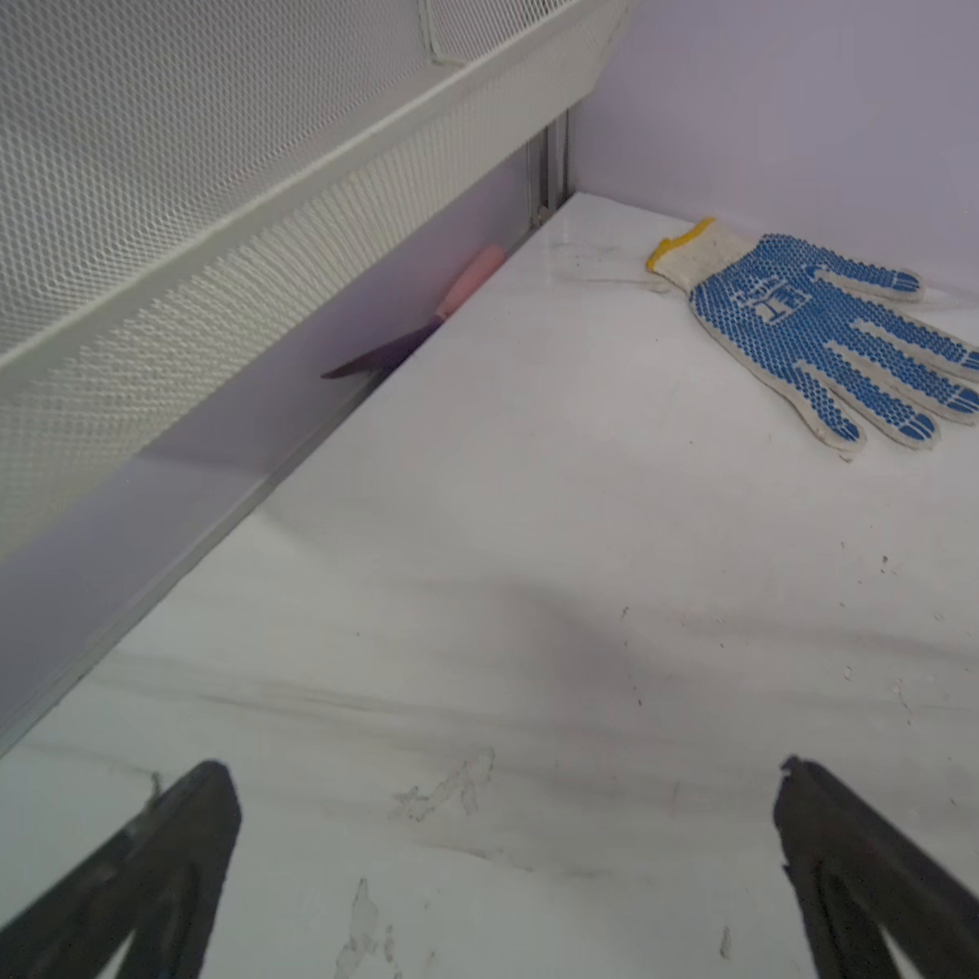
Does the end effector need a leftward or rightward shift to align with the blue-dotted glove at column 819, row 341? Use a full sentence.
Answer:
Compared with the jaws, the blue-dotted glove at column 819, row 341 is off to the right.
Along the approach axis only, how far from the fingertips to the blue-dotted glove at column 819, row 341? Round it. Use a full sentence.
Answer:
The approach depth from the fingertips to the blue-dotted glove at column 819, row 341 is about 0.29 metres.
